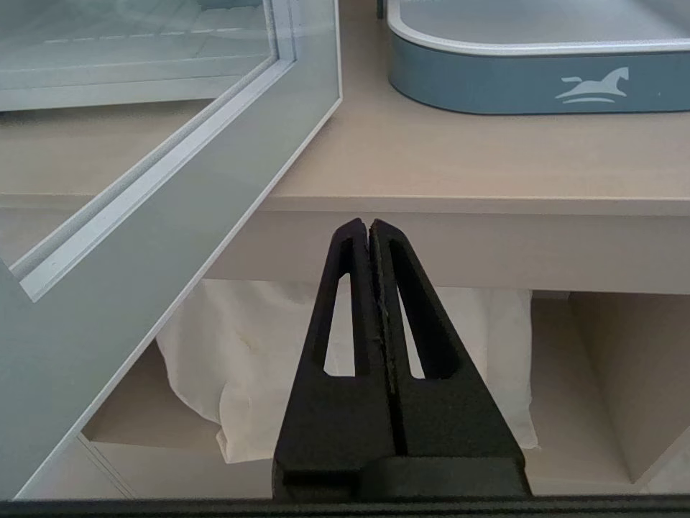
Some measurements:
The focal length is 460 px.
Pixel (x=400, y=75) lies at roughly 17.7 in from the camera.
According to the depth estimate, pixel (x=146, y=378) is 31.6 in from the camera.
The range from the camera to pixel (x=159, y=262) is 9.0 in.
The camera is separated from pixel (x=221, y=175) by 10.8 in.
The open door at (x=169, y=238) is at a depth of 9.3 in.
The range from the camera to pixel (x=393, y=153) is 15.2 in.
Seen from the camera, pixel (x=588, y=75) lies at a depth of 15.5 in.
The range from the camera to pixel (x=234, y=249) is 15.4 in.
